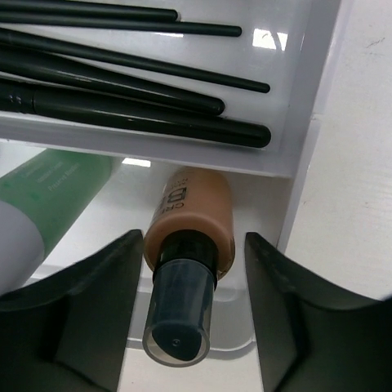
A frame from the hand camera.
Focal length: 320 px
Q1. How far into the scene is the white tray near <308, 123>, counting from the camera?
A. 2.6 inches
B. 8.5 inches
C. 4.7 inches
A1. C.

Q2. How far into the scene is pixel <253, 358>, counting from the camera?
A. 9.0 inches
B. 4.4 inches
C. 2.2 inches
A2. A.

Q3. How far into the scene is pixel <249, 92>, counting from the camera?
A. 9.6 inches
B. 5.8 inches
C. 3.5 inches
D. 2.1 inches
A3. B.

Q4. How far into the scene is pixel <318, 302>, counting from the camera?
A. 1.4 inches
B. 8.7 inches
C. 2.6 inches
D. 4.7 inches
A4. C.

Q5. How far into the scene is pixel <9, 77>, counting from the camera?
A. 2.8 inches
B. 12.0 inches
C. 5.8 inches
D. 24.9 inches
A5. C.

